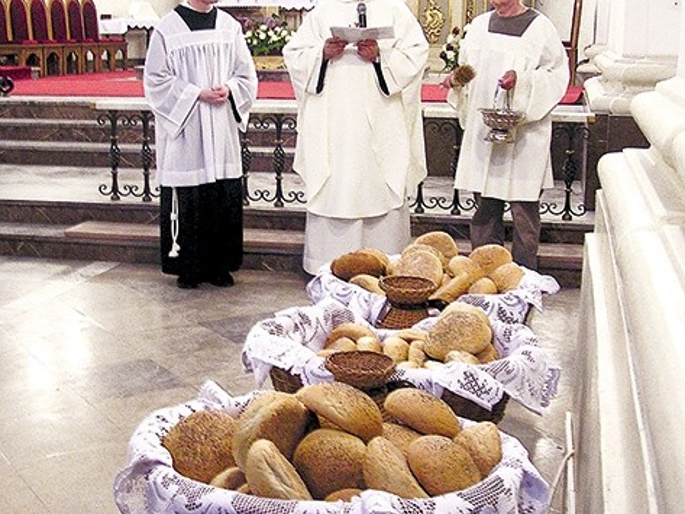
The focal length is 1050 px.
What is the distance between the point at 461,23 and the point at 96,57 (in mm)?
5347

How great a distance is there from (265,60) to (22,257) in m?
5.52

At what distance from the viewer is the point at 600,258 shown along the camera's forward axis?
2399 mm

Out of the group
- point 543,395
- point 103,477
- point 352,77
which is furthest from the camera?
point 352,77

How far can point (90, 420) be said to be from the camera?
4.13 m

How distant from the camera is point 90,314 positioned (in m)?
5.71

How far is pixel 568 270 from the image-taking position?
6.39 m

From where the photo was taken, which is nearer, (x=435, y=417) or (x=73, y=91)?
(x=435, y=417)

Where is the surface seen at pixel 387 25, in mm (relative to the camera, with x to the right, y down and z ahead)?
(254, -1309, 5887)

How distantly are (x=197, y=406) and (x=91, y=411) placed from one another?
2.21 metres

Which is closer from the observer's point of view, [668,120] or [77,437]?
[668,120]

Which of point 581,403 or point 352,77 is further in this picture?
point 352,77

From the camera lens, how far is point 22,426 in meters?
4.08

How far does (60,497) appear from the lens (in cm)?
345

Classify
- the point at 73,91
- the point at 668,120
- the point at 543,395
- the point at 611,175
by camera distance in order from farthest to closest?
the point at 73,91 > the point at 543,395 > the point at 611,175 > the point at 668,120

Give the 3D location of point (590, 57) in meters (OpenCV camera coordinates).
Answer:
(2.45, -1.98, 10.34)

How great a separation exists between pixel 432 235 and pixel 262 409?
6.48 ft

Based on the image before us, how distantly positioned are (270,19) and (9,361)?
8.56 meters

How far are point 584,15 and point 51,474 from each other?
11.2 m

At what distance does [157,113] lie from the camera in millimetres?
6032

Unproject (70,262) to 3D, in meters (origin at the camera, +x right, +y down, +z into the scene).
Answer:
(-1.85, 0.04, 7.09)

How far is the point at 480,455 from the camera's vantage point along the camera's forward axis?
1921 mm

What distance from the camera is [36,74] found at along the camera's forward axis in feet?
42.4
